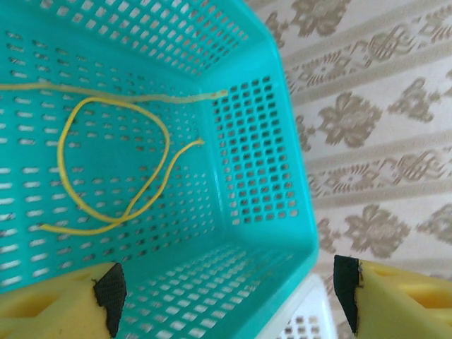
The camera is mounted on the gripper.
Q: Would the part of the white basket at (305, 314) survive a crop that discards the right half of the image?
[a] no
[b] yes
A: [a] no
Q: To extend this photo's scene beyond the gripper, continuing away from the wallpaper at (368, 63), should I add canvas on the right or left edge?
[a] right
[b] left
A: [b] left
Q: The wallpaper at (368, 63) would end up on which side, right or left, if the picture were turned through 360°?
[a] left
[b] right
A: [b] right
